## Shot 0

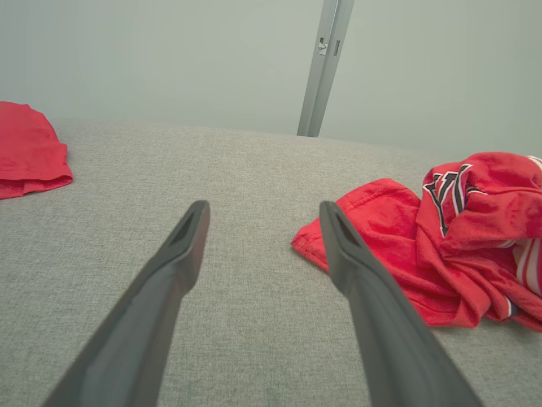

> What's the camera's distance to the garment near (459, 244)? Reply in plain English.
The camera is 0.214 m from the garment near (459, 244).
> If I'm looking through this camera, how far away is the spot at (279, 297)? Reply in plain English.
Maybe 0.211 m.
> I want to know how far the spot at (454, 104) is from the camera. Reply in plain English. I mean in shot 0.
The depth is 0.808 m.
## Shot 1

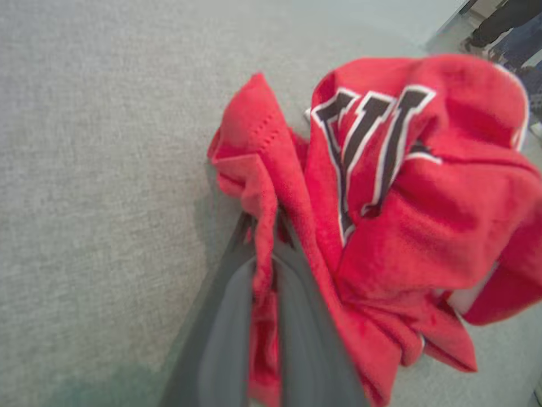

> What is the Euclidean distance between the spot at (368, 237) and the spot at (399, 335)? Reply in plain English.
I get 0.047 m.
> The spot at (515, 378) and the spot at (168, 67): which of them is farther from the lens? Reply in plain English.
The more distant is the spot at (515, 378).
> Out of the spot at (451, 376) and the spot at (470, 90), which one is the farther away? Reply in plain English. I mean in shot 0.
Farther: the spot at (470, 90)
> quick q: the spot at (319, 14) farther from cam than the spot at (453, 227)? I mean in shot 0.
yes
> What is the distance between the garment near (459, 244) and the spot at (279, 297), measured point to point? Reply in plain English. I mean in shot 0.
Straight line: 0.141 m.
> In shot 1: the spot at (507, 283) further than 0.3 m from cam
no
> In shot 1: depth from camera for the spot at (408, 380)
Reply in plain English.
Approximately 0.149 m.
